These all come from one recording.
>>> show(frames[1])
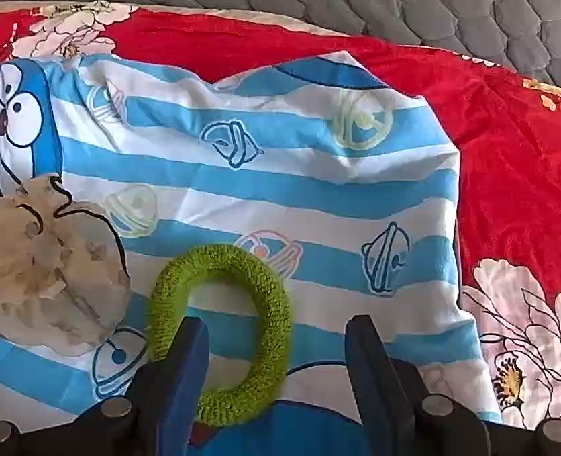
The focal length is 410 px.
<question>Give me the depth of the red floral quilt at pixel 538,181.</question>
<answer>Roughly 253 millimetres</answer>
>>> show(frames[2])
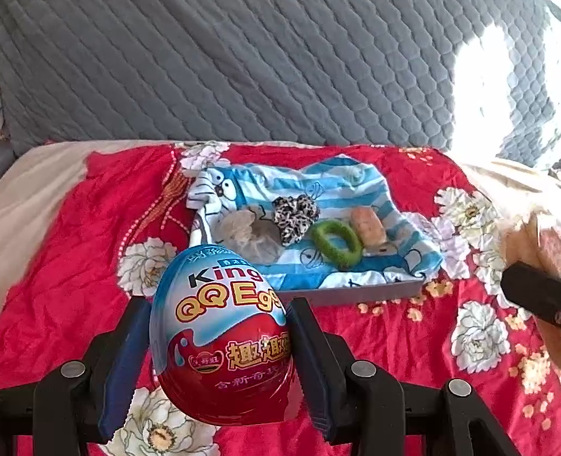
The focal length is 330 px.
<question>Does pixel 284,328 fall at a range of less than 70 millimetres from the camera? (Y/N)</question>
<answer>N</answer>
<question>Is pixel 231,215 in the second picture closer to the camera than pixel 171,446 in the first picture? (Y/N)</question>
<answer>N</answer>
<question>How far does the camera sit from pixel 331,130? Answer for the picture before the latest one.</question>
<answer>Roughly 213 millimetres</answer>
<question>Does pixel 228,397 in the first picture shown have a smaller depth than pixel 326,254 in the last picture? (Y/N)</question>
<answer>Y</answer>
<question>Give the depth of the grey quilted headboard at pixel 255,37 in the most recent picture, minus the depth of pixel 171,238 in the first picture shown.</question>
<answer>413 millimetres</answer>
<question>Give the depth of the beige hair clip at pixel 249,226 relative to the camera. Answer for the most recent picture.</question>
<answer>Roughly 456 millimetres</answer>
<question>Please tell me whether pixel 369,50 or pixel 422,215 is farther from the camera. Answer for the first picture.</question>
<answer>Pixel 369,50</answer>
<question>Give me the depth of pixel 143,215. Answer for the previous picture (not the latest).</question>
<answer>Roughly 221 millimetres</answer>
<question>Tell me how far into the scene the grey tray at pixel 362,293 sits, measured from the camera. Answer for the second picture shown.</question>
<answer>Roughly 418 millimetres</answer>
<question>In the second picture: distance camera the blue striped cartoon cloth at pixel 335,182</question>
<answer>Roughly 558 millimetres</answer>
